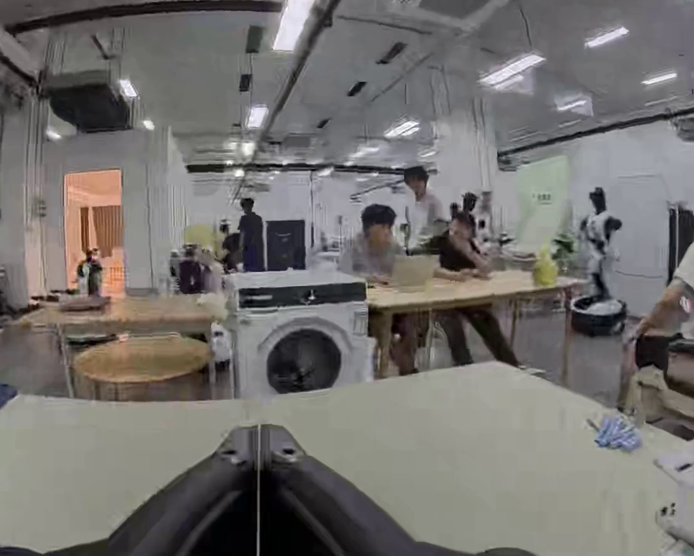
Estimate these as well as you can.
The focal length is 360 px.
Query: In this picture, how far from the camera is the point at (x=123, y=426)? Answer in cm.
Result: Roughly 75.4cm
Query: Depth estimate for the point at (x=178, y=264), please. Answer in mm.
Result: Roughly 2658mm
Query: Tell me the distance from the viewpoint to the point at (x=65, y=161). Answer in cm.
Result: Roughly 467.3cm
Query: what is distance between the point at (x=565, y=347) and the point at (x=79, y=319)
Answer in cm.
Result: Roughly 300.5cm
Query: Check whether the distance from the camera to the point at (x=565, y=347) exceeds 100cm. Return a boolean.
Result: True
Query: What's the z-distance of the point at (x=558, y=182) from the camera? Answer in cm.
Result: Roughly 450.9cm
